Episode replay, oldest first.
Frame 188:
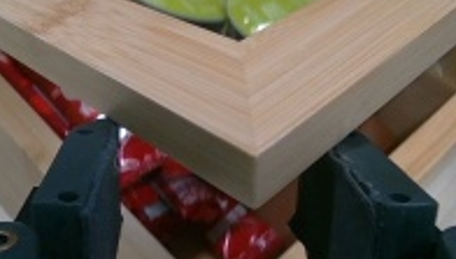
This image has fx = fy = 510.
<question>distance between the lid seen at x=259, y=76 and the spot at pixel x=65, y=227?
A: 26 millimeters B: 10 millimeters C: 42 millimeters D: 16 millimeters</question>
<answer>C: 42 millimeters</answer>
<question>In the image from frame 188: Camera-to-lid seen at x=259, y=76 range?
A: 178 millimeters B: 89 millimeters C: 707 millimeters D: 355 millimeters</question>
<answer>B: 89 millimeters</answer>
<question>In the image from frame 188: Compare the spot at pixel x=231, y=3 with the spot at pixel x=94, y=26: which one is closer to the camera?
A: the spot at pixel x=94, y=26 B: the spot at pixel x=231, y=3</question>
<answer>A: the spot at pixel x=94, y=26</answer>
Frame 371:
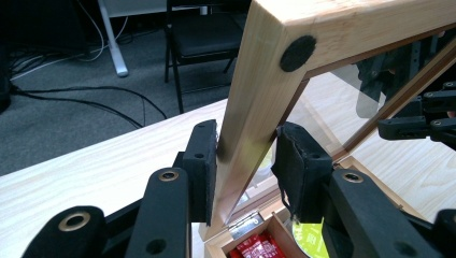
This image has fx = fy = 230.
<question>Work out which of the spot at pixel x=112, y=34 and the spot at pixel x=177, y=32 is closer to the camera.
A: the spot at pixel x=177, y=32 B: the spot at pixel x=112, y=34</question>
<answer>A: the spot at pixel x=177, y=32</answer>
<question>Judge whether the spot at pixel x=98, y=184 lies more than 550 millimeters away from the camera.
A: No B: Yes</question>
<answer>A: No</answer>
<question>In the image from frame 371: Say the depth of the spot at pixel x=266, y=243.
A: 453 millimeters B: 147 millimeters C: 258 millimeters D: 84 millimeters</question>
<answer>C: 258 millimeters</answer>
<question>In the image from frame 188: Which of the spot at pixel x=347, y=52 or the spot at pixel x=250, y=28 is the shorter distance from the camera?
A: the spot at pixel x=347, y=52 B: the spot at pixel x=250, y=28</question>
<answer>A: the spot at pixel x=347, y=52</answer>
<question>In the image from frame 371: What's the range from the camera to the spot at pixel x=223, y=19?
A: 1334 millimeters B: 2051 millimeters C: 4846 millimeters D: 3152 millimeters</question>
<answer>A: 1334 millimeters</answer>
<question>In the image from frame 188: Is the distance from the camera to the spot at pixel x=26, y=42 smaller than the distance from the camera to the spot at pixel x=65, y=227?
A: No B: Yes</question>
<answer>A: No</answer>
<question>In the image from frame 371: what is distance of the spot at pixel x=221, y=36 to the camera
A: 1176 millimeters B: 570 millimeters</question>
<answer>A: 1176 millimeters</answer>
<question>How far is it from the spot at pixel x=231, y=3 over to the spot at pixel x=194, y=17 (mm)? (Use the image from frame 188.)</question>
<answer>19 millimeters</answer>
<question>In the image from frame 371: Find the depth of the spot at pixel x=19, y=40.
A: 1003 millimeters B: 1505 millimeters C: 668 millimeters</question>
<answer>B: 1505 millimeters</answer>
